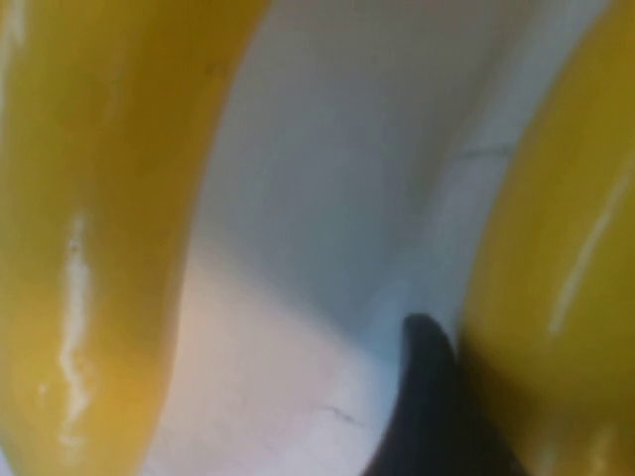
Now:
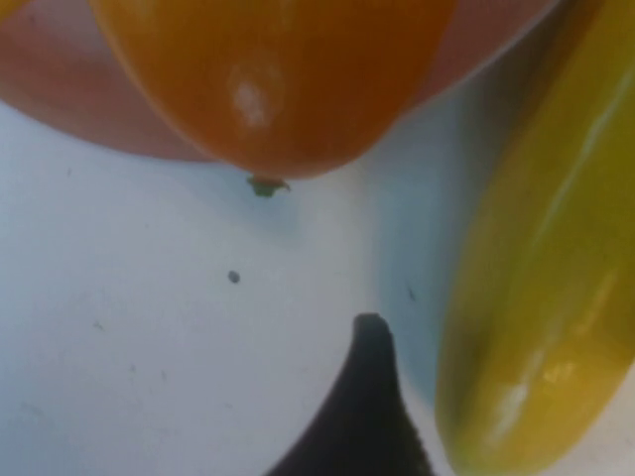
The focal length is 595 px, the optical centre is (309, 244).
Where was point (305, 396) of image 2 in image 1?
out of view
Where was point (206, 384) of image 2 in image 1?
out of view
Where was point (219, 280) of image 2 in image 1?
out of view
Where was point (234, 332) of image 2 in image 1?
out of view
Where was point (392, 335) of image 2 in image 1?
on the gripper
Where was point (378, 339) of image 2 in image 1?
on the gripper
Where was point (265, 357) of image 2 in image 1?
out of view
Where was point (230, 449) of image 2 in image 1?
out of view
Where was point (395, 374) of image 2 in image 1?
on the gripper
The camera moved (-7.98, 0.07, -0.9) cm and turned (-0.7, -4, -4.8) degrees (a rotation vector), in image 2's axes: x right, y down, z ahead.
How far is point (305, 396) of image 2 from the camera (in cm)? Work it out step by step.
In image 1: out of view, so can't triangulate
Estimated depth ≈ 16.4 cm
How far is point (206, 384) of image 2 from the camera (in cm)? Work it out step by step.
In image 1: out of view, so can't triangulate
Estimated depth ≈ 17.0 cm
